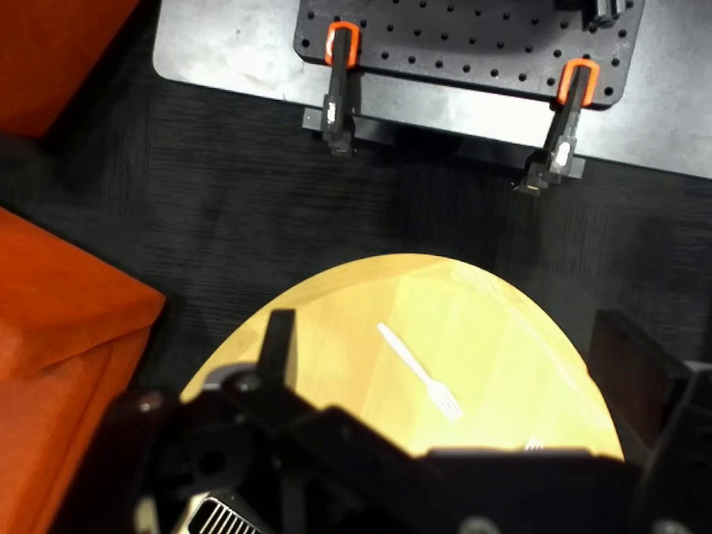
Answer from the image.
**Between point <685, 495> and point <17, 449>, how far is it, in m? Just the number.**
1.093

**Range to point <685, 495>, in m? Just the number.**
0.077

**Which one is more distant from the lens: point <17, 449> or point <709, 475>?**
point <17, 449>

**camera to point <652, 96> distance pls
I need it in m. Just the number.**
0.504

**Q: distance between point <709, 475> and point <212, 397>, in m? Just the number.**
0.089

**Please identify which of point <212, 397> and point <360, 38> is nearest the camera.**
point <212, 397>

